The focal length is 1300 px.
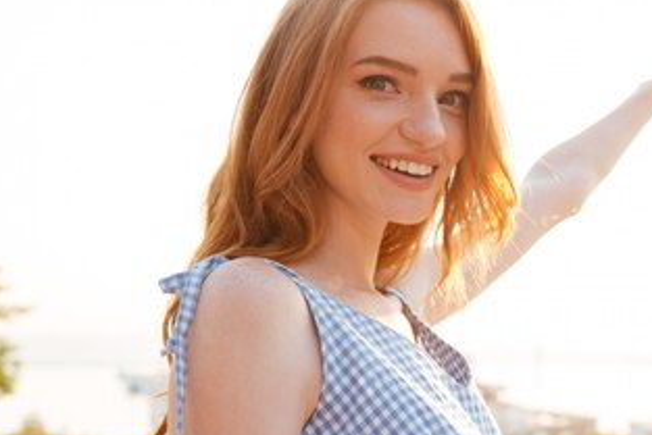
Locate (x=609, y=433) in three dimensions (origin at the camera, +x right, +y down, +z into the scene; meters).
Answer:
(7.58, 5.81, 34.28)

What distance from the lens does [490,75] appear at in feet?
3.89

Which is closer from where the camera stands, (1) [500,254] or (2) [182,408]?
(2) [182,408]

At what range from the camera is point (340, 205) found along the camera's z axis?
117cm

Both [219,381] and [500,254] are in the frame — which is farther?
[500,254]

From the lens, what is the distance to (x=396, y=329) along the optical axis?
118 cm

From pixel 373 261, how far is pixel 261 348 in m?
0.30

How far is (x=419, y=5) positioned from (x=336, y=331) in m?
0.30

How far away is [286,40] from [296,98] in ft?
0.17

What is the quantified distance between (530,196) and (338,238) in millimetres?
570

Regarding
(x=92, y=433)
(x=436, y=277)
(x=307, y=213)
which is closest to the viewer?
(x=307, y=213)

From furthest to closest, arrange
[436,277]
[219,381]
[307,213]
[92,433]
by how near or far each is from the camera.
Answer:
1. [92,433]
2. [436,277]
3. [307,213]
4. [219,381]

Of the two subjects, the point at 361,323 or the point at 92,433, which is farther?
the point at 92,433

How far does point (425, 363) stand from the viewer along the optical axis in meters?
1.14

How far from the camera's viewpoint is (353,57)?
3.60 ft

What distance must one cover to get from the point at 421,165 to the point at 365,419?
262 mm

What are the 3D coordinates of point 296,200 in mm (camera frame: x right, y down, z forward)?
(-24, -14, 1120)

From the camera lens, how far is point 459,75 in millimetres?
1162

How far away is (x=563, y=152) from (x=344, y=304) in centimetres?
73

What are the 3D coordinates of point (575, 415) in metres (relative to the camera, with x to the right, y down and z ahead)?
(6.91, 5.48, 35.51)

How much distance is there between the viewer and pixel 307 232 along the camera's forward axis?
44.8 inches

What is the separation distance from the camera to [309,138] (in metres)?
1.10

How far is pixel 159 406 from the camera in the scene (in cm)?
189
